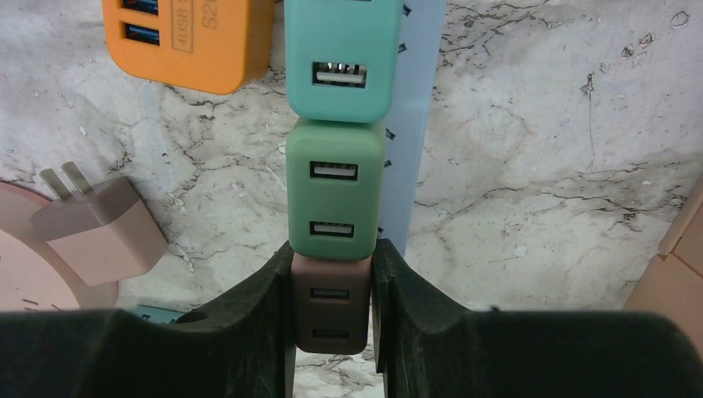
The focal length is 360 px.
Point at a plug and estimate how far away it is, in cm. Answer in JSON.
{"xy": [96, 225], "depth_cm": 16.4}
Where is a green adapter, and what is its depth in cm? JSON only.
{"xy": [335, 151], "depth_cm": 8.9}
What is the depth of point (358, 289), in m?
0.112
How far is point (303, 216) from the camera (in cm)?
9.9
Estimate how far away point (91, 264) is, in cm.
17.6
